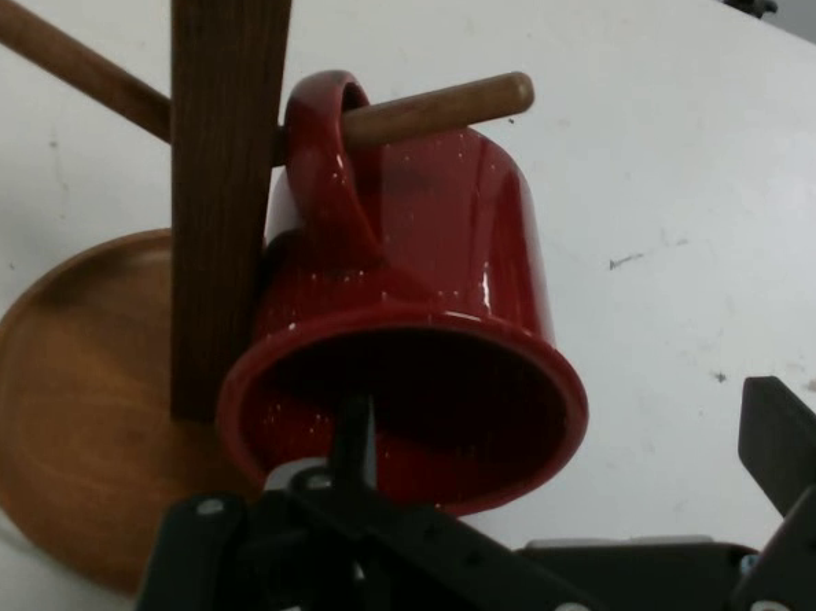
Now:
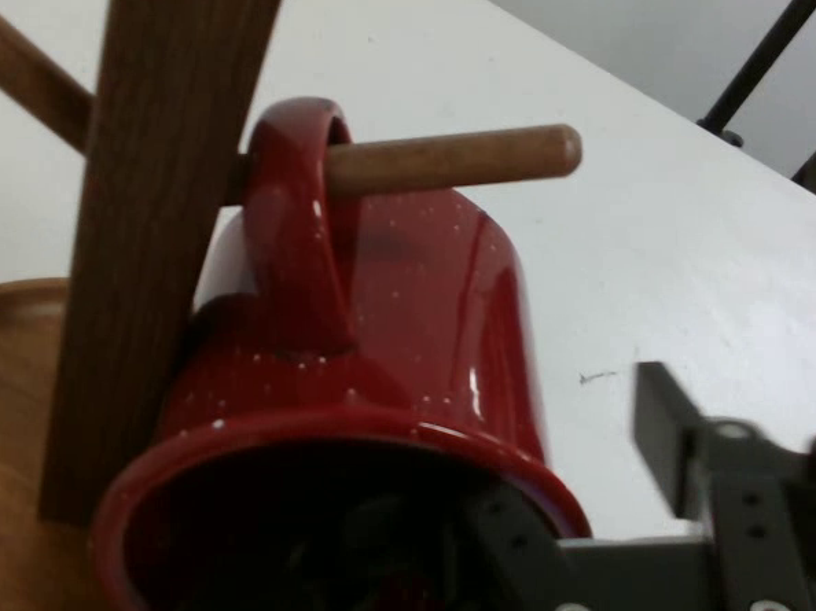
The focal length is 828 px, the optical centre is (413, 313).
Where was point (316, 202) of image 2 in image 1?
[339, 156]
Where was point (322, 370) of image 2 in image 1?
[361, 280]
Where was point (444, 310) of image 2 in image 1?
[451, 224]
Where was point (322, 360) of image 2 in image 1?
[361, 273]
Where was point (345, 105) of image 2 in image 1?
[377, 40]
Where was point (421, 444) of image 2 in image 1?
[436, 325]
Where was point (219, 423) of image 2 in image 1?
[292, 326]
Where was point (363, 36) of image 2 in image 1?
out of view
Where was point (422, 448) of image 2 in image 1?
[439, 329]
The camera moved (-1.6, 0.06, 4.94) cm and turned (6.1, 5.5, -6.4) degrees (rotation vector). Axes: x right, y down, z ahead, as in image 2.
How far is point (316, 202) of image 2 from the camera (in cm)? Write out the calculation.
In image 1: (339, 156)
Lens distortion: small
Without the rotation = (339, 156) rotated by (-6.1, -5.5, 6.4) degrees = (273, 233)
Disparity in x = 273 - 316 = -43 px
Pixels from centre = 273 - 413 = -140 px
Depth = (focal length * move right - pixels from centre * move ahead) / disparity = (828 * (-1.6) - (-140) * 4.94) / (-43) = (-1324.8 - (-691.6)) / (-43) = -633.2 / (-43) = 14.7 cm
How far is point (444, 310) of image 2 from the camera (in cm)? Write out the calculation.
In image 1: (451, 224)
Lens distortion: small
Without the rotation = (451, 224) rotated by (-6.1, -5.5, 6.4) degrees = (376, 313)
Disparity in x = 376 - 444 = -68 px
Pixels from centre = 376 - 413 = -37 px
Depth = (focal length * move right - pixels from centre * move ahead) / disparity = (828 * (-1.6) - (-37) * 4.94) / (-68) = (-1324.8 - (-182.78)) / (-68) = -1142.02 / (-68) = 16.8 cm
